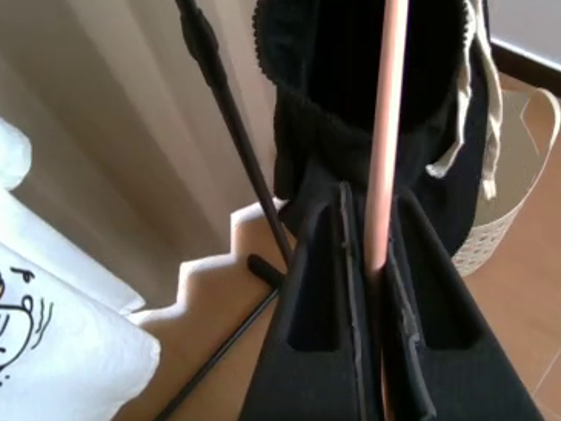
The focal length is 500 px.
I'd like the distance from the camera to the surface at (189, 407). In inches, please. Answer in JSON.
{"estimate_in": 45.1}

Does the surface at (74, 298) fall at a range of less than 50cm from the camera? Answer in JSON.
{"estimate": false}

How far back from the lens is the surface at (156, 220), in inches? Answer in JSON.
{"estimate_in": 44.1}

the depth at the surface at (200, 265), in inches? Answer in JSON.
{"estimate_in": 51.7}

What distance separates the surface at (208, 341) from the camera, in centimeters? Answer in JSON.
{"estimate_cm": 122.2}

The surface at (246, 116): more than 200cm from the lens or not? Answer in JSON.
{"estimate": false}

